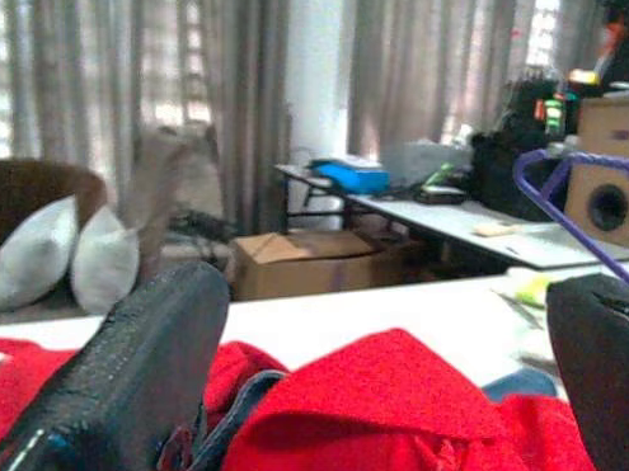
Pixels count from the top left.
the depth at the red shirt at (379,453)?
0.185 meters
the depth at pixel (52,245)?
1.294 meters
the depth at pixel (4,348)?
0.233 meters
